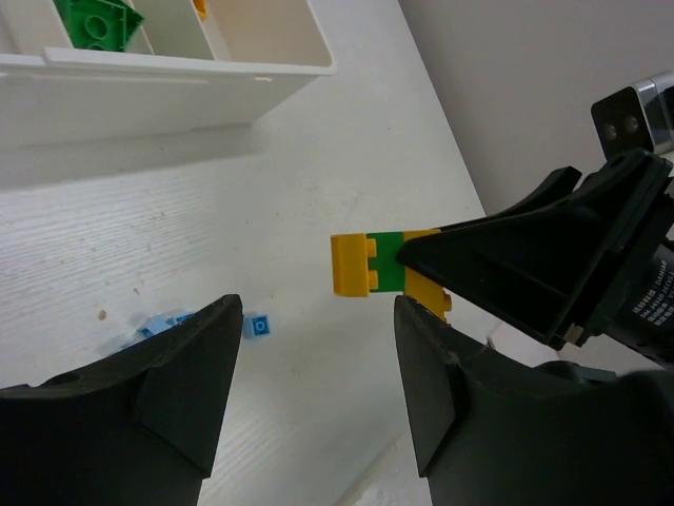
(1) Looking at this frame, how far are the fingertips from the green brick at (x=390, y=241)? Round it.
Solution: About 8cm.
